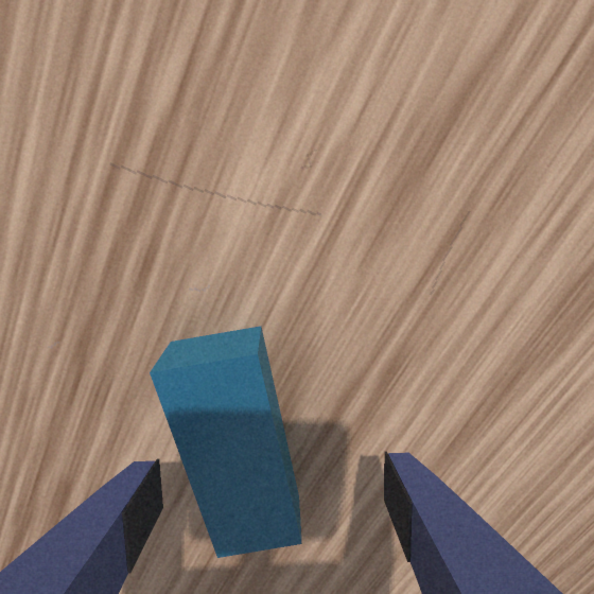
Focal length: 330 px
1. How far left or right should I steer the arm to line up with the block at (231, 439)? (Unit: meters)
left: 0.014 m
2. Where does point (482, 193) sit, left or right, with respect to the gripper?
right
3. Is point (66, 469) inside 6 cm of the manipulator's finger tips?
no
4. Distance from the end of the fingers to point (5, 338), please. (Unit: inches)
4.1 in
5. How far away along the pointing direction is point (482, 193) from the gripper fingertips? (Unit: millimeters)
7 mm
